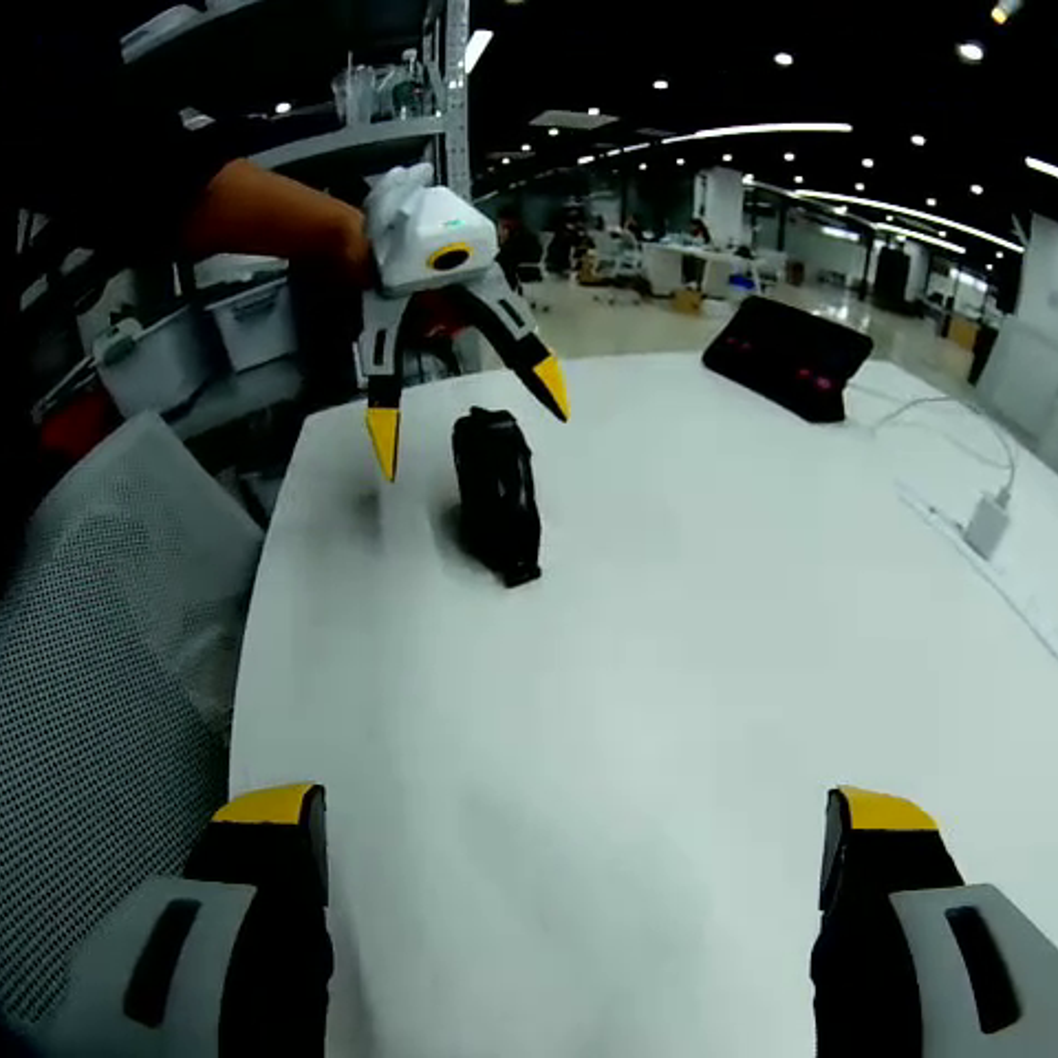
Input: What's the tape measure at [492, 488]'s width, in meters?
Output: approximately 0.049 meters
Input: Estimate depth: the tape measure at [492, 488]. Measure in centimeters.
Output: approximately 28.9 centimeters
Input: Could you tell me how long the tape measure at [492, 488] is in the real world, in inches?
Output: approximately 4.6 inches
